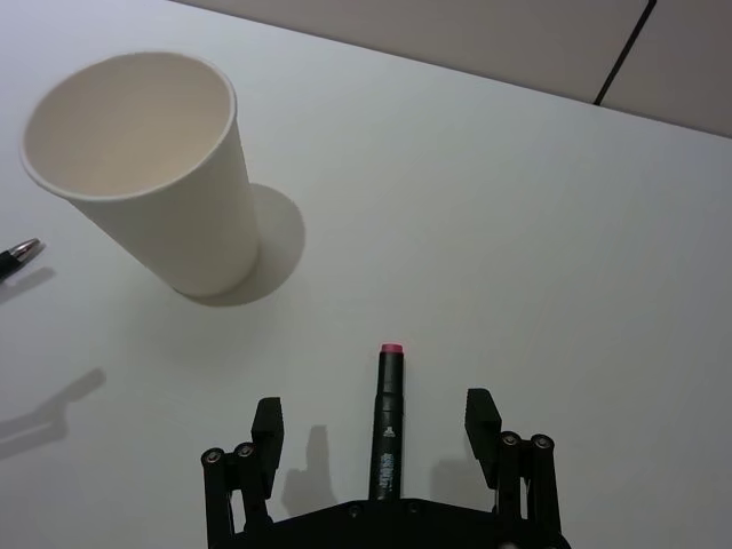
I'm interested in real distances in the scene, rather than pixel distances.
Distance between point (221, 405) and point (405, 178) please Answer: 18.7 cm.
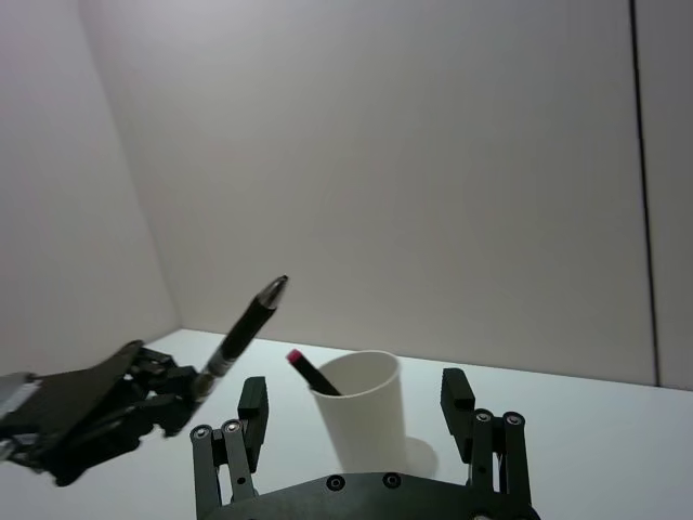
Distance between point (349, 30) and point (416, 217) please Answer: 25.4 cm.
